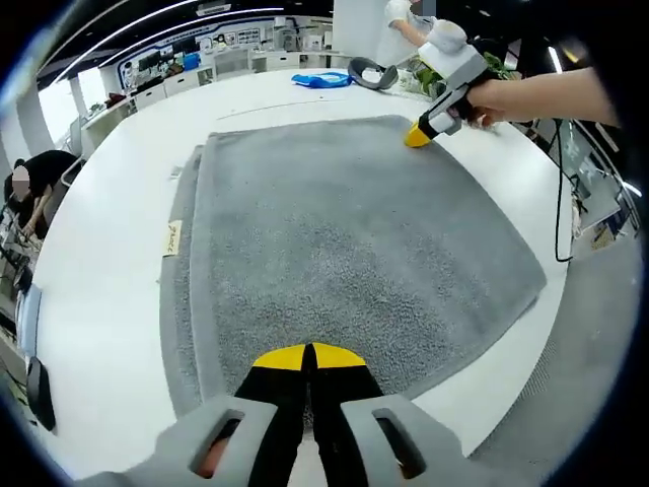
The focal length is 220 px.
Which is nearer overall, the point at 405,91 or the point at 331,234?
the point at 331,234

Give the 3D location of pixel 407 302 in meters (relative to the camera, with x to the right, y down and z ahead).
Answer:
(0.060, 0.038, 0.134)

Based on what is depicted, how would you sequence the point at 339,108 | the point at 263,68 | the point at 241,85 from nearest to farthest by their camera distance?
the point at 339,108 → the point at 241,85 → the point at 263,68

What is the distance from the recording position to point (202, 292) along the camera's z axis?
0.134m

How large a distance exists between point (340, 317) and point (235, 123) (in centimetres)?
36.1

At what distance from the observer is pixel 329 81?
0.473 m

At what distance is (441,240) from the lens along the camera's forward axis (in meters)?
0.166

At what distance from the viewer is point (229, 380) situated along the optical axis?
0.331ft

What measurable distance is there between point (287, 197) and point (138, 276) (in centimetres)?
15.7

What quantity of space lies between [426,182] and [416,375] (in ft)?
0.649

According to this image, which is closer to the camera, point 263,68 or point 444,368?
point 444,368

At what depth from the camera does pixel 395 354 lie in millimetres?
114

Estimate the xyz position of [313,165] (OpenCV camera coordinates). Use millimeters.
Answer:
(-4, -85, 216)

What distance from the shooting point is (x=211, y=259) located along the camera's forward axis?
5.91 inches

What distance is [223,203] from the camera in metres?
0.182

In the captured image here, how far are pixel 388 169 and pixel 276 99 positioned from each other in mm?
352

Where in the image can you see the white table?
(101, 284)

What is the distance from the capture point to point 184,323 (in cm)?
12.0
